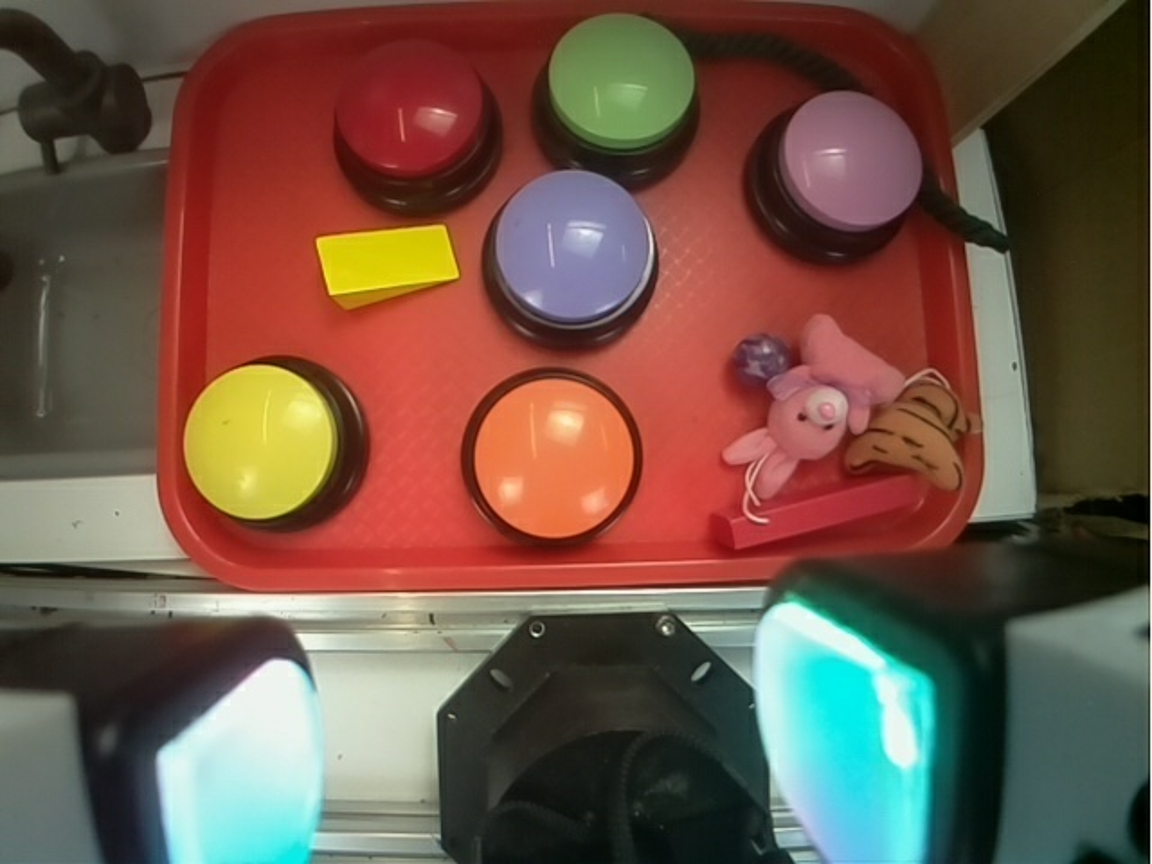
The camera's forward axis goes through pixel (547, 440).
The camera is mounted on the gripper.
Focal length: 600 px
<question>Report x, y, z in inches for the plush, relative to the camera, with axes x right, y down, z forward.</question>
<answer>(4.7, -0.5, 10.8)</answer>
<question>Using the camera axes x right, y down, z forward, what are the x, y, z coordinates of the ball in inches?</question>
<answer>(3.9, -1.5, 10.8)</answer>
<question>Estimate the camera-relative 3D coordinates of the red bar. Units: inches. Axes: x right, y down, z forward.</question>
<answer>(5.1, 1.4, 10.9)</answer>
